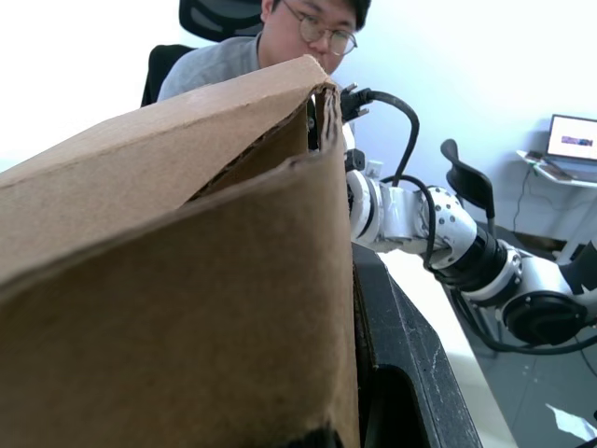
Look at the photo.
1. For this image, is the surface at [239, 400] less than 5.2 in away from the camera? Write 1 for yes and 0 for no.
1
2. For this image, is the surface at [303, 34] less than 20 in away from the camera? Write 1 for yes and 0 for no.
0
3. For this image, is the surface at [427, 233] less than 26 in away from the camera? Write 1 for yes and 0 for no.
1
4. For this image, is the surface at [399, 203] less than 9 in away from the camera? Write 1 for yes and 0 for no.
0
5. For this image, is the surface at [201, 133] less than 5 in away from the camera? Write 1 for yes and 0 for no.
1
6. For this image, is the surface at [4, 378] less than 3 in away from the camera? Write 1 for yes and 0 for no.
1
